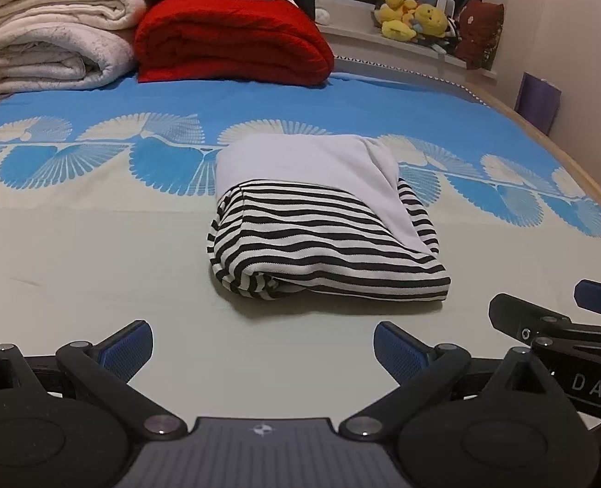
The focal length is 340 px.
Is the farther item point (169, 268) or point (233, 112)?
point (233, 112)

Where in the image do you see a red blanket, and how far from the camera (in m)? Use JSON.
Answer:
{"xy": [229, 40], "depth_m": 0.778}

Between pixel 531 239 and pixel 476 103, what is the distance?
0.92 metres

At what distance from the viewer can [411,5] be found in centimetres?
128.2

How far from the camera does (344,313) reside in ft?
1.13

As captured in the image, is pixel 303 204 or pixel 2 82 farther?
pixel 2 82

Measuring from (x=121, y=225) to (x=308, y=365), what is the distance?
0.28m

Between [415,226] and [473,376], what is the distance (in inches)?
14.16

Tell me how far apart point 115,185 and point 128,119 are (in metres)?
0.26

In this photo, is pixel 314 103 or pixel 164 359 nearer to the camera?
pixel 164 359

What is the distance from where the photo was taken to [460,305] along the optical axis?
37.8 centimetres

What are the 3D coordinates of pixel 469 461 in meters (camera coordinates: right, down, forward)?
(0.031, 0.038, 0.047)

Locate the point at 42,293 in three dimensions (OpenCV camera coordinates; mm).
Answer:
(-272, 54, 285)

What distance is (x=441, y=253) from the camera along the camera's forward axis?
1.467 feet

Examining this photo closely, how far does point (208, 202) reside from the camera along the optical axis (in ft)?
1.46

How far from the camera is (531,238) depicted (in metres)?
0.53

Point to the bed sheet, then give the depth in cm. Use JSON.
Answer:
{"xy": [45, 266], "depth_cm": 31.1}

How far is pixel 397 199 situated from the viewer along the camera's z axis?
0.41 meters

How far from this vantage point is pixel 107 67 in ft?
2.38
